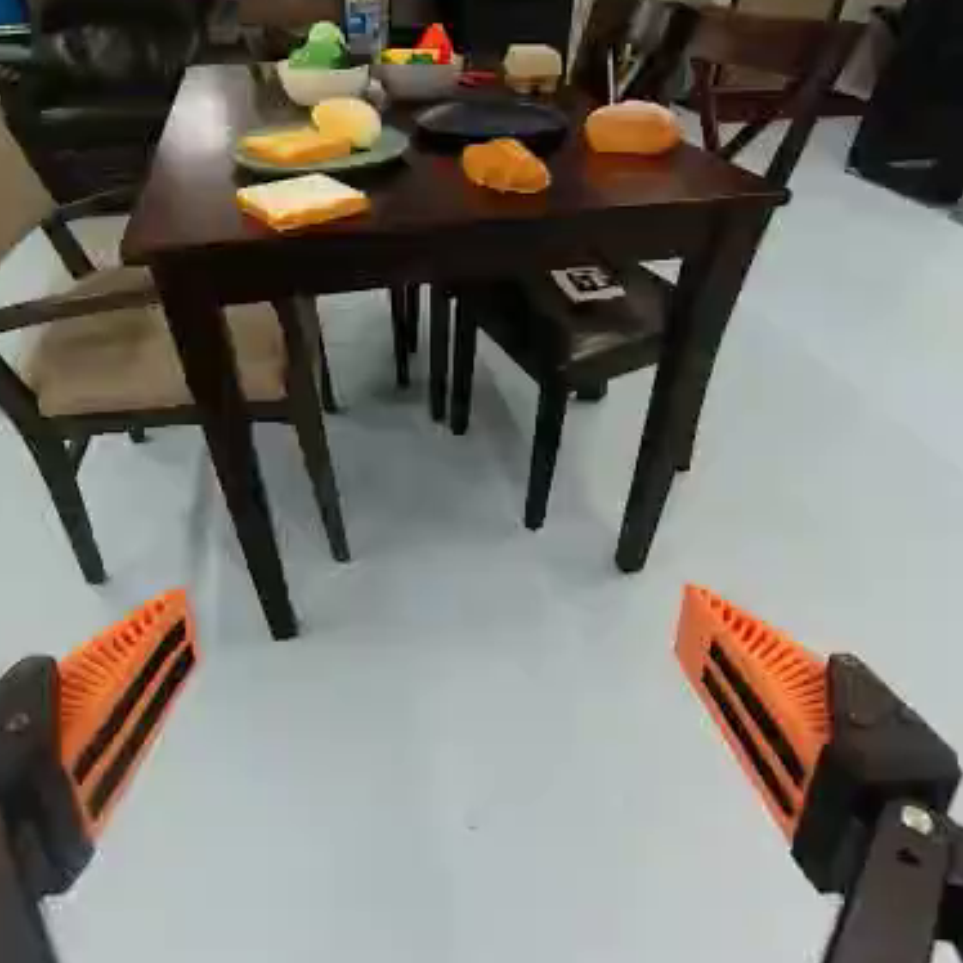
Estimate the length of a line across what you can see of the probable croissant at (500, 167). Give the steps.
Physical span ≈ 11.1 cm
Edge pixels: (462, 167), (547, 167)
Apparent span = 547 − 462 = 85 px
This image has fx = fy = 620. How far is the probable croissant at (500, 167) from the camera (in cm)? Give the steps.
Depth = focal length × physical span ÷ apparent span = 620 × 11.1 ÷ 85 = 81.0 cm
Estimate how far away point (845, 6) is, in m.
4.006
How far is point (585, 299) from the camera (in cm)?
118.3
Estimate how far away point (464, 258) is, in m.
0.727
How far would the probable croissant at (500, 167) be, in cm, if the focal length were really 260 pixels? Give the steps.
Depth = focal length × physical span ÷ apparent span = 260 × 11.1 ÷ 85 = 34.0 cm
